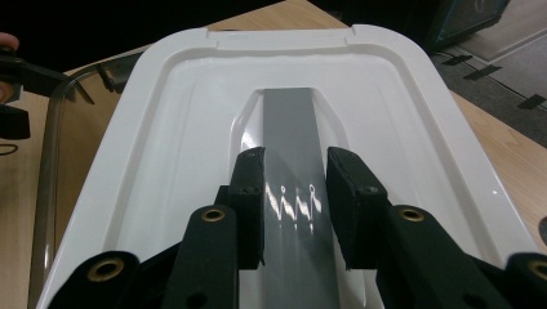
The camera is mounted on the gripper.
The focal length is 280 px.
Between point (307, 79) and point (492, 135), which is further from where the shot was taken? point (492, 135)
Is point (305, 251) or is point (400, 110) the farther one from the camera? point (400, 110)
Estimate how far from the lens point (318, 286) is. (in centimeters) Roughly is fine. about 8 cm
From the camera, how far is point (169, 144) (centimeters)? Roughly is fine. about 13 cm
